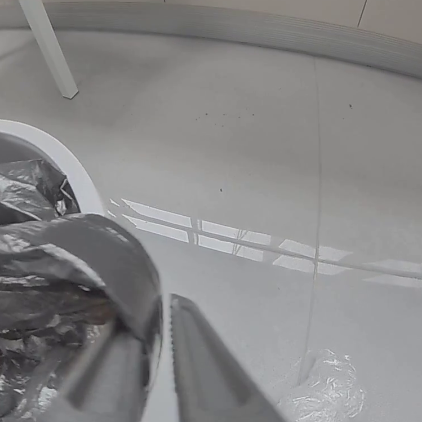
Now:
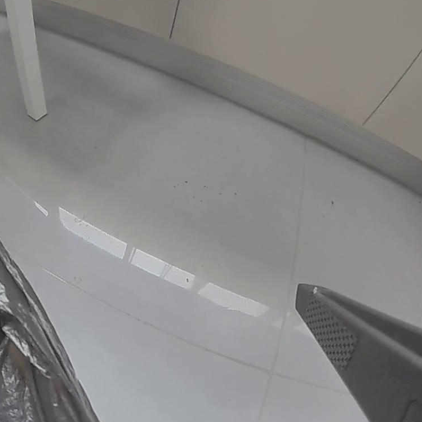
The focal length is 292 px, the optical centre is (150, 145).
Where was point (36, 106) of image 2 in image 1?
[68, 87]
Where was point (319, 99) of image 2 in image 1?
[308, 13]
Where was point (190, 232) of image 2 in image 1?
[217, 152]
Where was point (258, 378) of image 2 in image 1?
[304, 266]
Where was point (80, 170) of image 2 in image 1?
[115, 125]
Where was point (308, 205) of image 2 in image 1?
[326, 111]
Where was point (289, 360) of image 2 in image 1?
[332, 247]
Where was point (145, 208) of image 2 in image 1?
[174, 141]
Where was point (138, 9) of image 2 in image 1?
out of view
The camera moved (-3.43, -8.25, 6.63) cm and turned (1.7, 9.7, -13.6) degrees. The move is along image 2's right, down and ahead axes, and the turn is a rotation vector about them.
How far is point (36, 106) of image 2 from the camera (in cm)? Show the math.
In image 1: (68, 87)
Lens distortion: too large to triangulate
Depth ≈ 46.8 cm
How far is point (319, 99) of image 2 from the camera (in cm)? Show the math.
In image 1: (308, 13)
Lens distortion: too large to triangulate
Depth ≈ 45.6 cm
